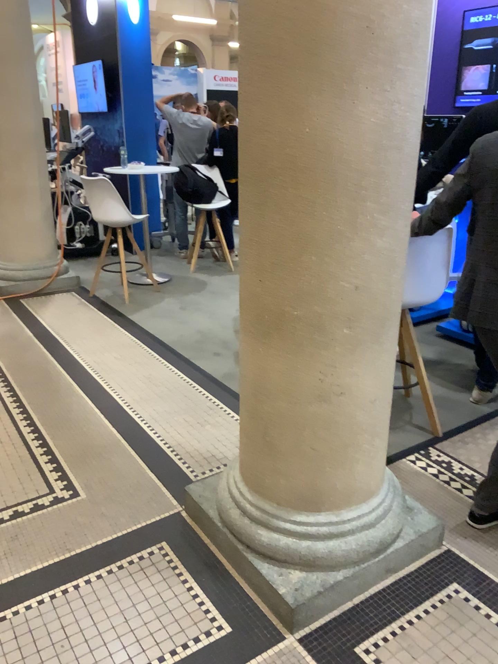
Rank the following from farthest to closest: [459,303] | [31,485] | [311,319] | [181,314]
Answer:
[181,314], [31,485], [459,303], [311,319]

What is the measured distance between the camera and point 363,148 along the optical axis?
1.46m

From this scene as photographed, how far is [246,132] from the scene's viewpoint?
5.10 feet

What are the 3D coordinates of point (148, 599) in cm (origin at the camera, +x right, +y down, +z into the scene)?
(-34, 90, 186)

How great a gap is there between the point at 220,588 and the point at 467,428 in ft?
5.19

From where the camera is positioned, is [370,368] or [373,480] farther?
[373,480]

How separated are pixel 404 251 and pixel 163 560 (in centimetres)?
137

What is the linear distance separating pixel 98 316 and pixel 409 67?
3580 mm

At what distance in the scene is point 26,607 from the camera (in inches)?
72.4

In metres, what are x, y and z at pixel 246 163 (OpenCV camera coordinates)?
(-0.01, -0.48, 1.59)

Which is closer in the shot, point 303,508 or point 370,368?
point 370,368

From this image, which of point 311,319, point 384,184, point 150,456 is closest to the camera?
point 384,184

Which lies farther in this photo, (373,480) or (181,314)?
(181,314)

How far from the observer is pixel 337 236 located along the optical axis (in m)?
1.53

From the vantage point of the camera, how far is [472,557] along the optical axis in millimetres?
2031

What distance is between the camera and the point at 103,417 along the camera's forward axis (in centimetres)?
302

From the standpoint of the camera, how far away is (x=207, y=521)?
2141 millimetres

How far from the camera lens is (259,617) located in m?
1.79

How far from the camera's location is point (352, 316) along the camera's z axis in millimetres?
1628

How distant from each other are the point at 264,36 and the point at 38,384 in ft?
8.67

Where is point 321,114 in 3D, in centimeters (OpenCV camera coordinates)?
(18, -55, 143)

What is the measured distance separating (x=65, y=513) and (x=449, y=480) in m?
1.65

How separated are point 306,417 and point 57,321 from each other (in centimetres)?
329
